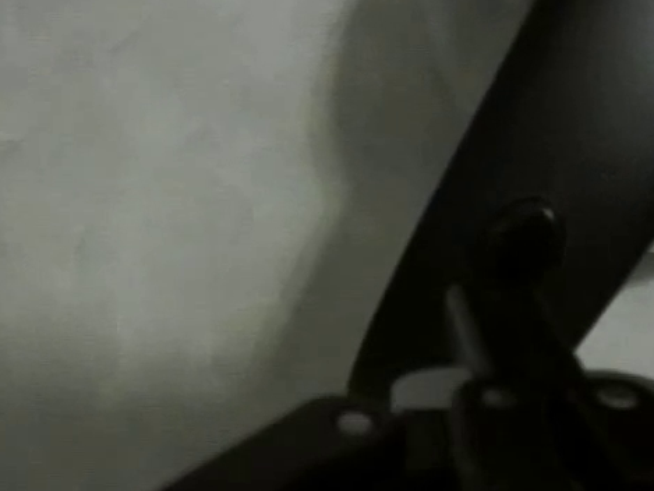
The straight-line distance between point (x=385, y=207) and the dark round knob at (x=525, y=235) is 9.5 inches.
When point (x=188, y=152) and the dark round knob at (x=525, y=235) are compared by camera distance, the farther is point (x=188, y=152).
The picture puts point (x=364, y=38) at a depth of 16.4 inches.
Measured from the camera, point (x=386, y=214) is 16.5 inches away.
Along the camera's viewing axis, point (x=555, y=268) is 7.0 inches out.
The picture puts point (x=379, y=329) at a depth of 7.8 inches.
